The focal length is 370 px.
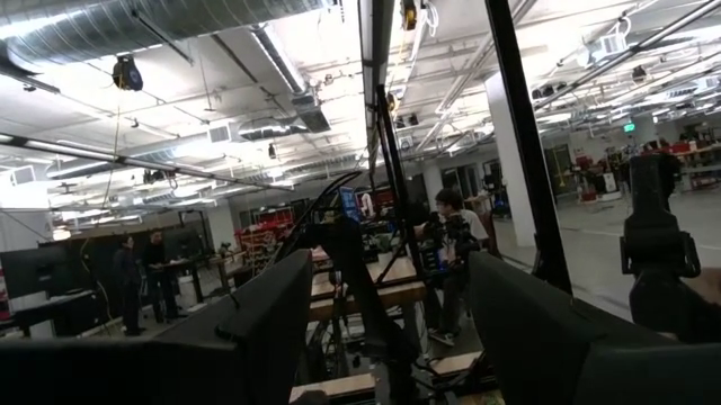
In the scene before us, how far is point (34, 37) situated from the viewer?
2400 mm

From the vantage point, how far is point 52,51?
8.220ft

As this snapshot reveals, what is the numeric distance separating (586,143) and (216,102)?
540.0cm

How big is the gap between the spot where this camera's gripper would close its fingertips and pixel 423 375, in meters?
0.79

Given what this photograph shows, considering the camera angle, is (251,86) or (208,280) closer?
(251,86)

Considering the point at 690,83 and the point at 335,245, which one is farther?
the point at 690,83

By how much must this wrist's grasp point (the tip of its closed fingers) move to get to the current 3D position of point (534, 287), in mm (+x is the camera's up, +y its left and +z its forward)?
(1, -28, -29)

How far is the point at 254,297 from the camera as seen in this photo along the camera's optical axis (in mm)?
74

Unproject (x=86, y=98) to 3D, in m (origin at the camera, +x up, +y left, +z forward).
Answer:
(1.208, 3.115, 4.062)

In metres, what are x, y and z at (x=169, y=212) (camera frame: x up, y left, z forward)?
(-0.104, 3.095, 5.814)

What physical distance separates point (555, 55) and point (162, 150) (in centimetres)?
581.2

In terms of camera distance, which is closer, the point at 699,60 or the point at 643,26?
the point at 643,26

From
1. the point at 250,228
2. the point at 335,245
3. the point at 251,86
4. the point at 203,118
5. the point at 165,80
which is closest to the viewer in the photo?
the point at 335,245

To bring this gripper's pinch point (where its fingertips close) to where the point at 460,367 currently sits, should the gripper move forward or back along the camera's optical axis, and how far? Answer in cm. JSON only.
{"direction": "forward", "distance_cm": 70.9}

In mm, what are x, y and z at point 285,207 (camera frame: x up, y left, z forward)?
(-32, 1256, 5940)

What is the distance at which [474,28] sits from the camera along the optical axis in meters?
4.13

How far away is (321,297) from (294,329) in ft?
6.34

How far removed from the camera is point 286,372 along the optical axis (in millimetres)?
82

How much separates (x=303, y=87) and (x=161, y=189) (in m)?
3.07

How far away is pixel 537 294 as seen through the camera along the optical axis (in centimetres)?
7.6

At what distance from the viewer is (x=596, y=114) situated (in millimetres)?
5520

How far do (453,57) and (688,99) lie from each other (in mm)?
3712

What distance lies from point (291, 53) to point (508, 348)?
166.14 inches

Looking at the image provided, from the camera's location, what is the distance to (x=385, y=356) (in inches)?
30.52

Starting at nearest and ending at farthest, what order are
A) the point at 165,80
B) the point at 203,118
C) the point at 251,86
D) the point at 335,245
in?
the point at 335,245 < the point at 165,80 < the point at 251,86 < the point at 203,118

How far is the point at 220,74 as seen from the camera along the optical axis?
4.13 metres

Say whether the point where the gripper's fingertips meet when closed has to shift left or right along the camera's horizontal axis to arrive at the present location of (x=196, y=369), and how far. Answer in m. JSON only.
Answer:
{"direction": "left", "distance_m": 0.031}
